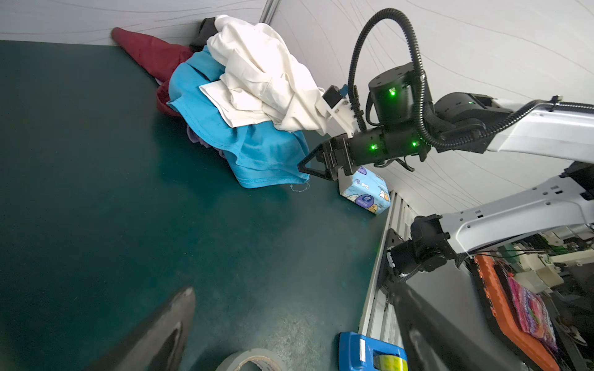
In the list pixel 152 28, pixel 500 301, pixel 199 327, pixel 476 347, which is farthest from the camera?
pixel 500 301

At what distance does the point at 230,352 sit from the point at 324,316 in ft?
0.542

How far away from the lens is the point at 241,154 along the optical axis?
38.2 cm

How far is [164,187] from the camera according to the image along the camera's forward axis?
1.076ft

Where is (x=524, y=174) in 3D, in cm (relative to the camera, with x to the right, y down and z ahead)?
(62.4, -1.5, 56.3)

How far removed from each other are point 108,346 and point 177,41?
617 mm

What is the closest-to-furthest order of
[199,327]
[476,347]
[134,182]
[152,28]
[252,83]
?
[476,347] → [199,327] → [134,182] → [252,83] → [152,28]

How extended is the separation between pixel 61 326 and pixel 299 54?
0.818m

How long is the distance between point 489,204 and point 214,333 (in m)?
0.513

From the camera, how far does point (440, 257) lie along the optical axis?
0.438 m

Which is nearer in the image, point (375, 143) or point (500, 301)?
point (375, 143)

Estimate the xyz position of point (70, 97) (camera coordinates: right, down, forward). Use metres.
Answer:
(-0.348, -0.120, 0.322)

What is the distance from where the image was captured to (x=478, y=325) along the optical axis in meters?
0.602

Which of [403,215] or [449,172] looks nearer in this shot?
[449,172]

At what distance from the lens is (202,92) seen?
36.8cm

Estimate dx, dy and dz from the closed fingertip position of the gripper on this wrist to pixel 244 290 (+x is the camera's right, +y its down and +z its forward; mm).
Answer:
(-74, 103, 216)

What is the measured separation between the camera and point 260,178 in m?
0.415

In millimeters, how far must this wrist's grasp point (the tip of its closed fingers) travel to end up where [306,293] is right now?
302

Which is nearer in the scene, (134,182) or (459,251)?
(134,182)

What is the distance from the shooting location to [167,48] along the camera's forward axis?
48.2 cm

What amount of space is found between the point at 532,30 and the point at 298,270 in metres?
0.691

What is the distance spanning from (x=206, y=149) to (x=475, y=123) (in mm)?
433

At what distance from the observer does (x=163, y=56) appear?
18.30 inches

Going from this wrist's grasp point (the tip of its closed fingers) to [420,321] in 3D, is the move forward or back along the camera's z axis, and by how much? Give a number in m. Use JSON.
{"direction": "back", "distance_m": 0.017}

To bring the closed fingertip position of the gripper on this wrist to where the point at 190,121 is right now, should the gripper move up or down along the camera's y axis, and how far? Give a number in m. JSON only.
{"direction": "up", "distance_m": 0.137}

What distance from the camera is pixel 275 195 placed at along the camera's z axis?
1.478 ft

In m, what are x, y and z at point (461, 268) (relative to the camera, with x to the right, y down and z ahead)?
(0.604, 0.296, 0.749)
